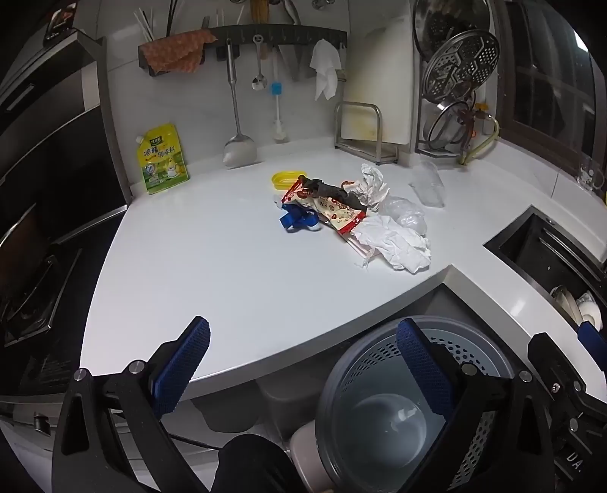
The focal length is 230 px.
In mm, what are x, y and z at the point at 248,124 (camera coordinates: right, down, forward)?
(-161, -375, 588)

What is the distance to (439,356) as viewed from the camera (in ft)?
0.245

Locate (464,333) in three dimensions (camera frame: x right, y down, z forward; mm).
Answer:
(228, 112, 259)

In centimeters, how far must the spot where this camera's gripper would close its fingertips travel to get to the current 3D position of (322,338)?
9.4

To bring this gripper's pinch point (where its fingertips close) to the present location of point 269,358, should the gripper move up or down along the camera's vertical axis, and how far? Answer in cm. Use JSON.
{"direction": "down", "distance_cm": 5.9}

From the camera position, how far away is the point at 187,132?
52.1cm

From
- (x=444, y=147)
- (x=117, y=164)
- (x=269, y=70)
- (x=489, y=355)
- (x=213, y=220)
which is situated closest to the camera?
(x=489, y=355)

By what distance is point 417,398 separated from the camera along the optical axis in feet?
1.118

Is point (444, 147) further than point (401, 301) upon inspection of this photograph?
Yes

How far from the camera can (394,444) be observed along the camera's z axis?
11.73 inches

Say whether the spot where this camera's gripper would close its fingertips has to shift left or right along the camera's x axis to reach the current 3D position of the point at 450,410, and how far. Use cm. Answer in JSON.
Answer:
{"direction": "right", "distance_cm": 5.0}

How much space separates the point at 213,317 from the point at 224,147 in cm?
49.0

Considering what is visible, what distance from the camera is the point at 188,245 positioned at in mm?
323

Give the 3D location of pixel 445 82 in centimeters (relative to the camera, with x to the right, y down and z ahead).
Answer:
(36.2, -44.1, 39.1)

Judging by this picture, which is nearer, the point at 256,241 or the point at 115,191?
the point at 256,241

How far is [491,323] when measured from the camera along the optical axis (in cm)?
21.9

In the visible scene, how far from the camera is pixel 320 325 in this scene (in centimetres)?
21.2

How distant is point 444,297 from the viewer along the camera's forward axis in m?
0.317

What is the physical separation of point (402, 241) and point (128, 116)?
703 mm

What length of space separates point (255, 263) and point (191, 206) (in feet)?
0.834

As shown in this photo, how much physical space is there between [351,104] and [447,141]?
1.048ft

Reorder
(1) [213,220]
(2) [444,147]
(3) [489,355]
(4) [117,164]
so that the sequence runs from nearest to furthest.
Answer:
(3) [489,355]
(1) [213,220]
(4) [117,164]
(2) [444,147]

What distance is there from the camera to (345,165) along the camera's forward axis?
587 millimetres

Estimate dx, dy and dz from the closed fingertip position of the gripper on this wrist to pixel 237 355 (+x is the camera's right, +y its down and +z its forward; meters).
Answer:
(-0.059, 0.056, 0.058)

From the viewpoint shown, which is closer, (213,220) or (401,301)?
(401,301)

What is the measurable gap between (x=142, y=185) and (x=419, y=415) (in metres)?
0.860

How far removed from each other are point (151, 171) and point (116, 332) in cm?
48.3
